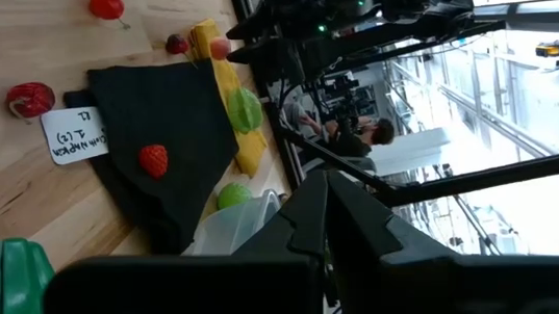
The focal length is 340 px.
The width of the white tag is 4 cm.
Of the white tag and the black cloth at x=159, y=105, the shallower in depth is the white tag.
